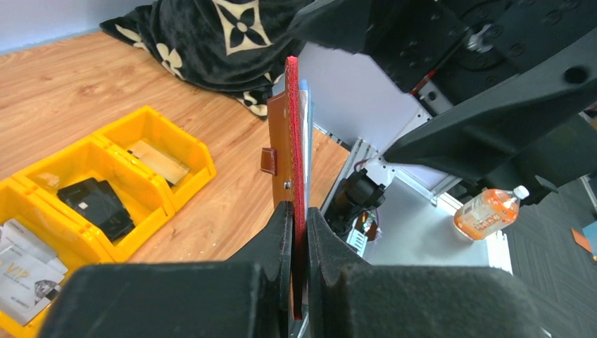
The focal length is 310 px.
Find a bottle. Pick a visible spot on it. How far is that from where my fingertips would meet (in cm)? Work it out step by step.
Where the fingertips would meet: at (302, 210), depth ≈ 14.9 cm
Bottle: at (488, 213), depth ≈ 81.6 cm
Ahead = object depth − fingertip depth = 81.6 − 14.9 = 66.7 cm
Right of the fingertips ≈ 50.0 cm
Down from the fingertips ≈ 9.2 cm
Straight-line distance = √(ahead² + right² + down²) = √(66.7² + 50.0² + 9.2²) = 83.9 cm
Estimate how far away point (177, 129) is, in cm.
57.4
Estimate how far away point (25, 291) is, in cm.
39.0
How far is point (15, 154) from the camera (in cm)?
49.2
